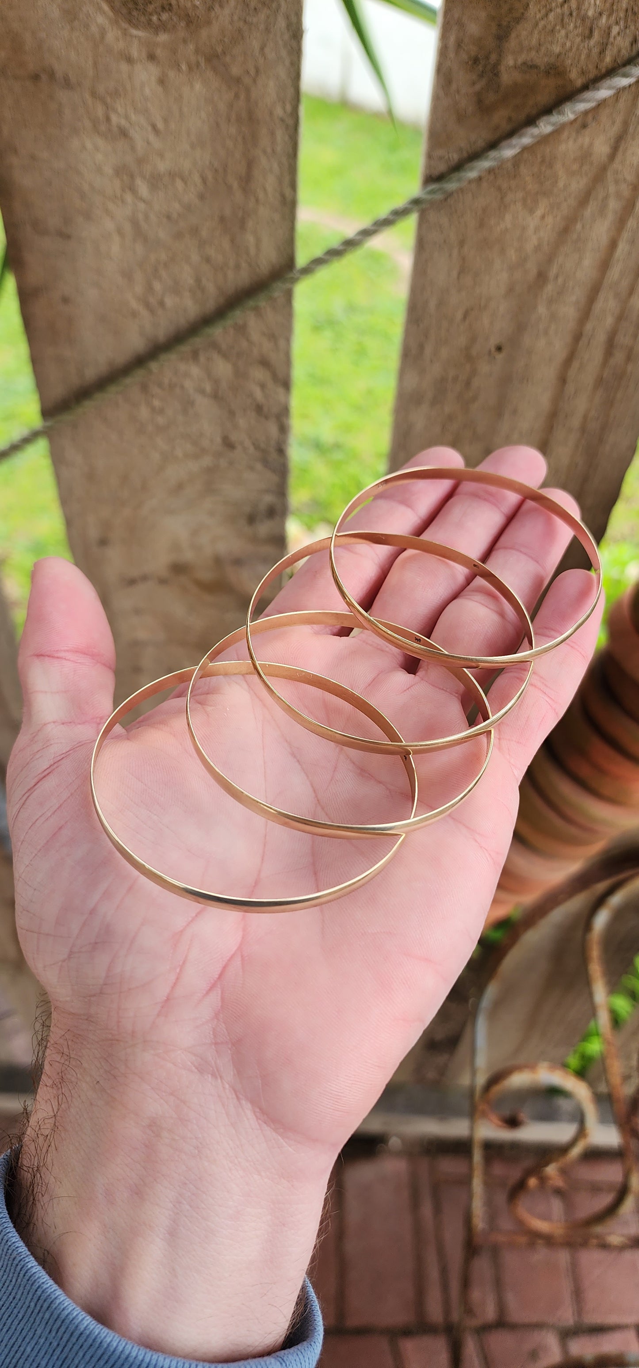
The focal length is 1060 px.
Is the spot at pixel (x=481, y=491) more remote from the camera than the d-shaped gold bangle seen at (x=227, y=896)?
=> Yes.
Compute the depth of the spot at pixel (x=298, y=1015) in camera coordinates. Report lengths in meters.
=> 0.208
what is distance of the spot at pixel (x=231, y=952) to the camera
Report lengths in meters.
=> 0.214
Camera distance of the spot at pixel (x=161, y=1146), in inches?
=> 8.2
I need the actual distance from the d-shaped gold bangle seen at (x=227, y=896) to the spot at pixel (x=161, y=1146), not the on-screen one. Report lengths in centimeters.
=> 5.0
